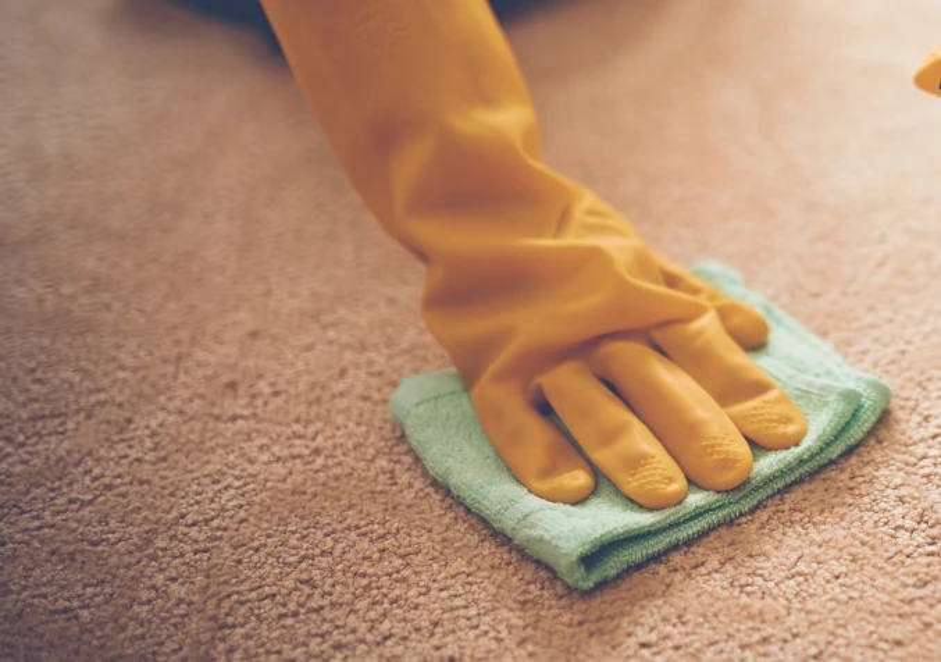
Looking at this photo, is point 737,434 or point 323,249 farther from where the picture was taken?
That's point 323,249.

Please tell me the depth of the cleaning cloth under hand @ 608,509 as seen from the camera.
0.409 metres from the camera.

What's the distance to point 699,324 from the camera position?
The camera is 0.453 metres from point 699,324.

